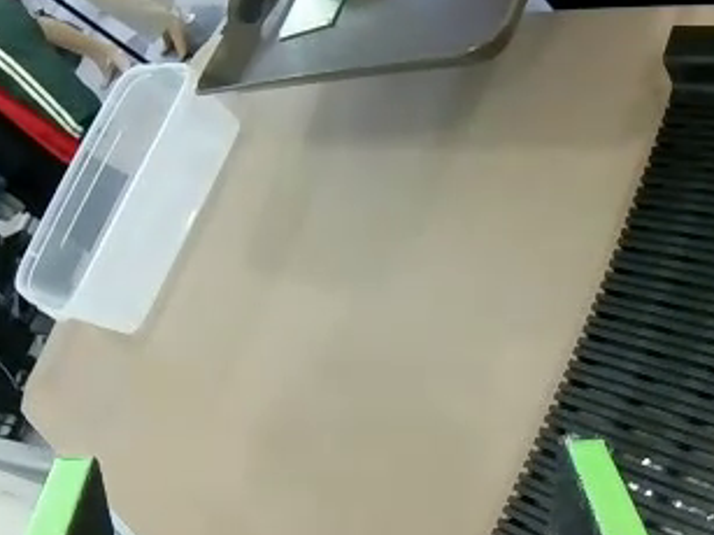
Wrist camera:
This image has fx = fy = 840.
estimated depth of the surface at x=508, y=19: 0.55 metres
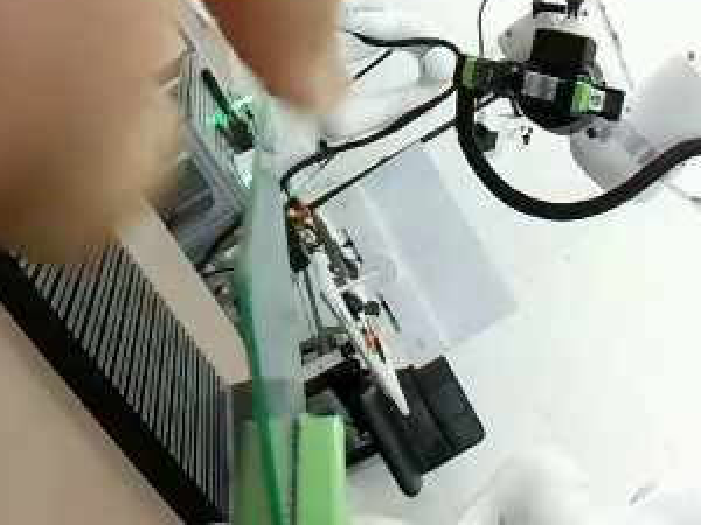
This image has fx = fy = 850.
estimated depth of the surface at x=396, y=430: 3.09 metres
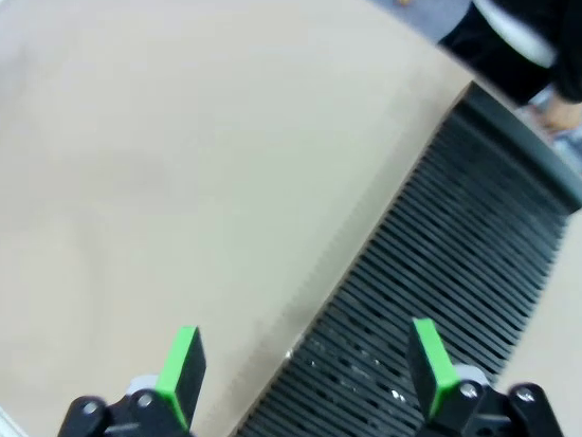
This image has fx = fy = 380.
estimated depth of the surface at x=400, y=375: 0.29 metres
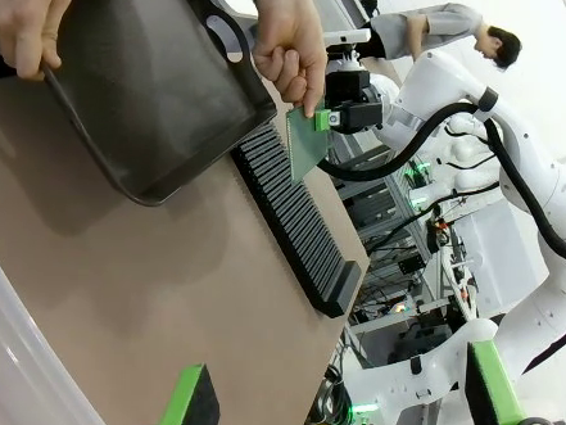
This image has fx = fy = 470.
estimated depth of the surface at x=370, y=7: 3.29 metres
